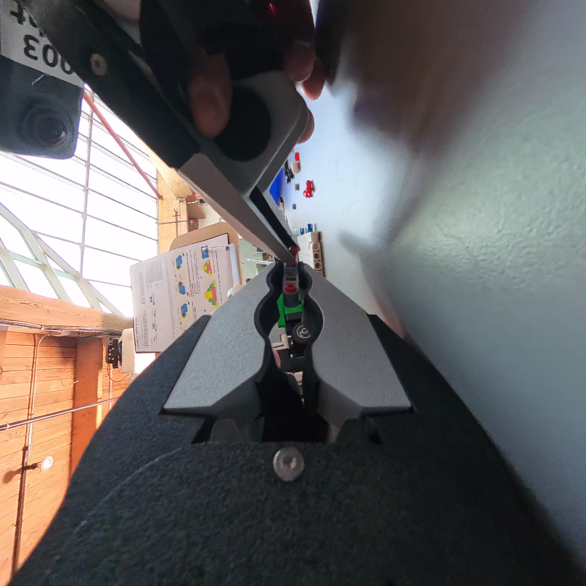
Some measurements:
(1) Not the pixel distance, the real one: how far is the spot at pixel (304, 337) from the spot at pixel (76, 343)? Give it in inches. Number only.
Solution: 167
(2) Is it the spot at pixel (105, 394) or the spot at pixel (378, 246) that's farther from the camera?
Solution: spot at pixel (105, 394)
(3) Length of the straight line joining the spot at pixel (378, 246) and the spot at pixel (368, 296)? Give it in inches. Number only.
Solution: 1
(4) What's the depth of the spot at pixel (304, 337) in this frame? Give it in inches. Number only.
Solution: 10
